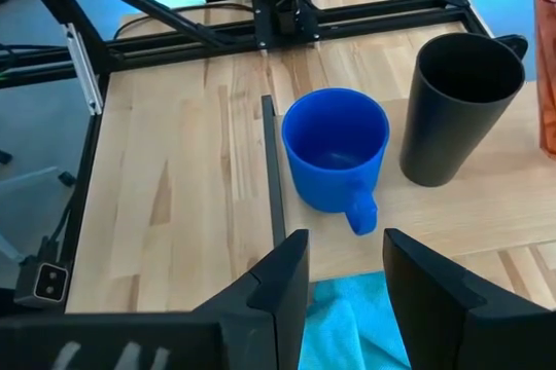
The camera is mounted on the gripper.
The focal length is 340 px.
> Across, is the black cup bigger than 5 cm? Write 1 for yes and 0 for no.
1
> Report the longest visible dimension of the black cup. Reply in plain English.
around 12.7 cm
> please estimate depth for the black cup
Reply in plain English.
Estimated at 27.8 cm.
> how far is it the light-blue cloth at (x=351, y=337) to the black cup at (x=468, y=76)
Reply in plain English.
Roughly 29.1 cm.
